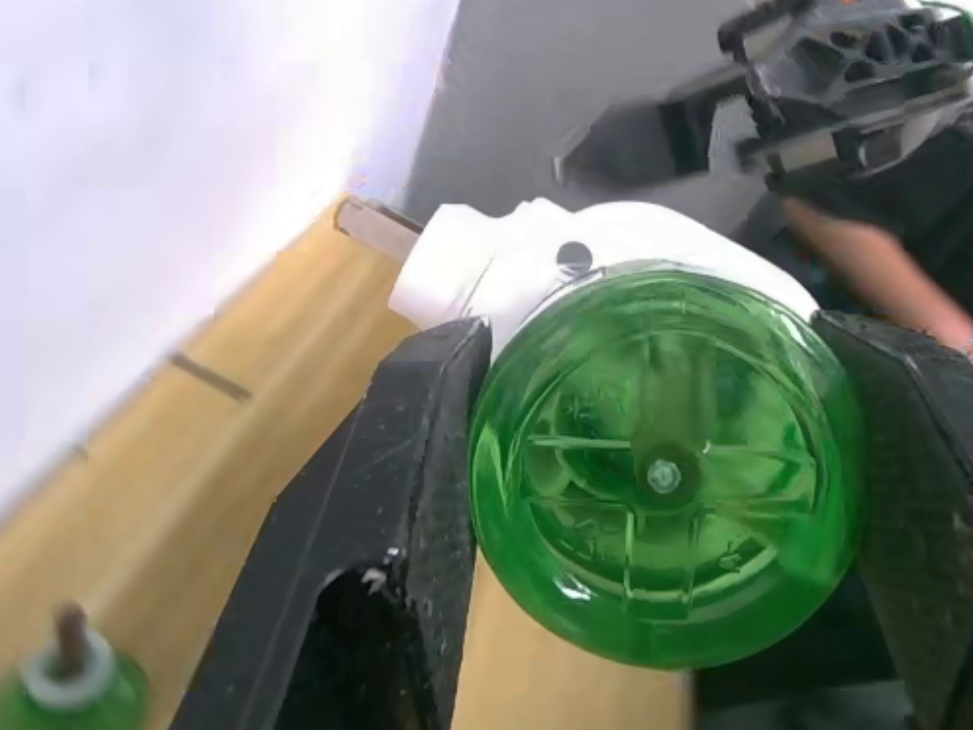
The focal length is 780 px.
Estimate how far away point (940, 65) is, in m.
0.204
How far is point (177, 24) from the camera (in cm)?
30.0
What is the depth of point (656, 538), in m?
0.083
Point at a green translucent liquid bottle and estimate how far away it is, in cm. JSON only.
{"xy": [665, 454], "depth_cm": 8.4}
